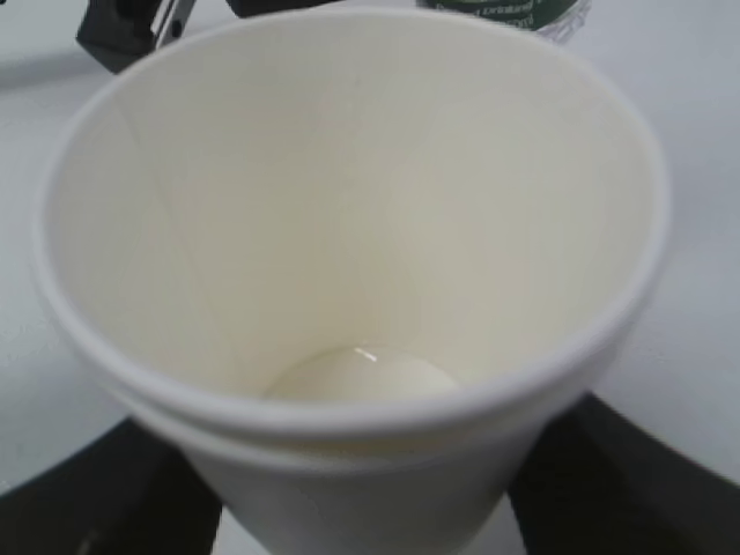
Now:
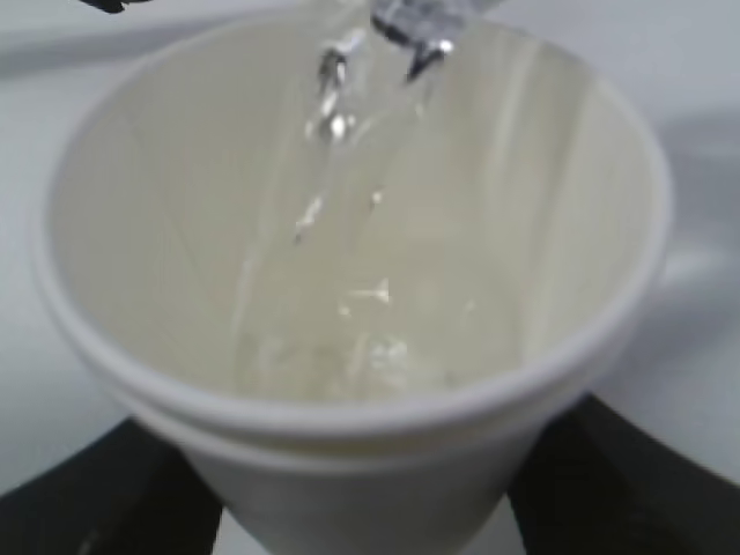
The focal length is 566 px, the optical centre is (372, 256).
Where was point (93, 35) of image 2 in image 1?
[8, 63]
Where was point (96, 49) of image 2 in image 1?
[12, 77]
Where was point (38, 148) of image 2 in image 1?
out of view
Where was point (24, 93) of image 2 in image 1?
out of view
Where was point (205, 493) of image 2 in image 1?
on the gripper
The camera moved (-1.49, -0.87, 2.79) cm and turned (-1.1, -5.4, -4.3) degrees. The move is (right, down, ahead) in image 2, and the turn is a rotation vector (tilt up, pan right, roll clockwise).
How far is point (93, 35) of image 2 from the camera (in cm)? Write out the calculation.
Same point in image 1: (8, 63)
Lens distortion: small
With the camera's turn undone = (8, 63) rotated by (1.1, 5.4, 4.3) degrees = (92, 38)
Parallax in y = 38 − 35 = 3 px, too small to triangulate
Estimated depth ≈ 38.4 cm
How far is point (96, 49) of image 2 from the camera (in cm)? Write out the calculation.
Same point in image 1: (12, 77)
Lens distortion: small
With the camera's turn undone = (12, 77) rotated by (1.1, 5.4, 4.3) degrees = (95, 51)
Parallax in y = 51 − 49 = 2 px, too small to triangulate
Estimated depth ≈ 36.6 cm
